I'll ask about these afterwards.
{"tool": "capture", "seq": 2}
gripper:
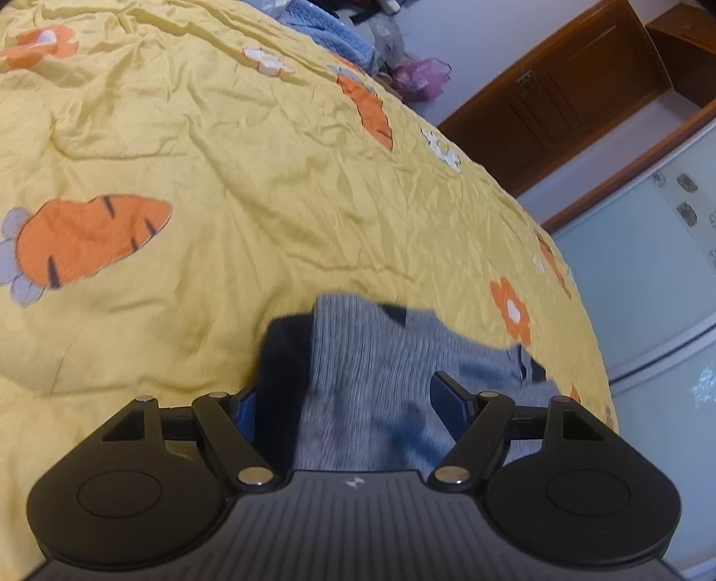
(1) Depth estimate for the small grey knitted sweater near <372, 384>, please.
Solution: 0.161 metres.
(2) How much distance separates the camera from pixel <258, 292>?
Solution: 0.166 metres.
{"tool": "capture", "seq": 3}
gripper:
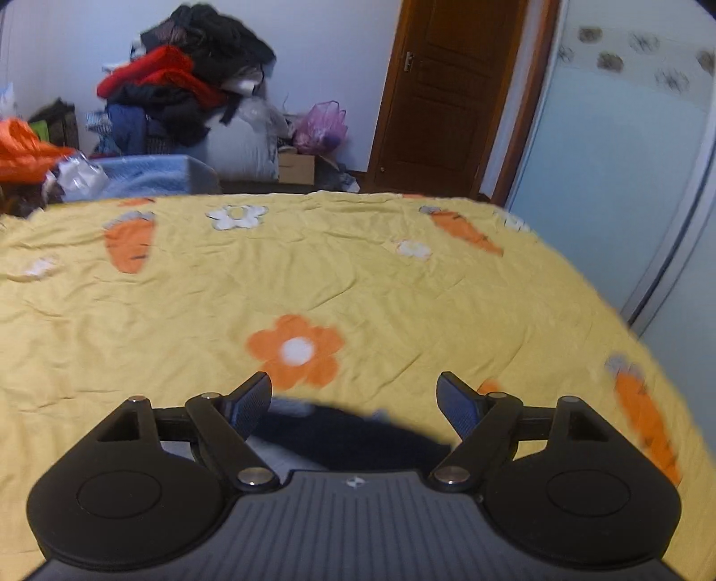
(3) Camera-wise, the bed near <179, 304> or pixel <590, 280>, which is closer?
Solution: The bed near <179, 304>.
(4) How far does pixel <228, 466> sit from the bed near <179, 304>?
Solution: 0.341 metres.
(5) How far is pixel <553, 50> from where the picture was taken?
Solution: 0.860 metres.
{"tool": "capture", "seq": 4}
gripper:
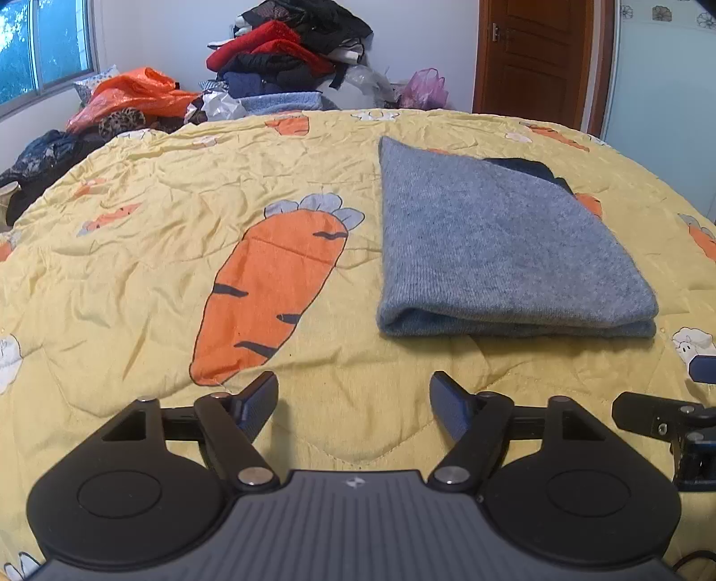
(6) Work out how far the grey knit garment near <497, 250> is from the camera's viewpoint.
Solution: 0.198 metres.
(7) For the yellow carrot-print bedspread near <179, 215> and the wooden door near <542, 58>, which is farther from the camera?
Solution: The wooden door.
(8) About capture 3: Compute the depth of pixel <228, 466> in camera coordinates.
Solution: 0.062 metres.
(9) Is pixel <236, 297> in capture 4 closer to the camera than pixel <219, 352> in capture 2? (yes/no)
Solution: No.
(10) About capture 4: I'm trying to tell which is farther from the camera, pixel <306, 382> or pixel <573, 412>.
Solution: Pixel <306, 382>.
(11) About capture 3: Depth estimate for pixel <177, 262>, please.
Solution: 0.412 metres.
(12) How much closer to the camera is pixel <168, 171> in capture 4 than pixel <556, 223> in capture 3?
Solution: 0.602 metres.
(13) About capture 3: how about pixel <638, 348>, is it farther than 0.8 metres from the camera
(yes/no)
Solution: No.
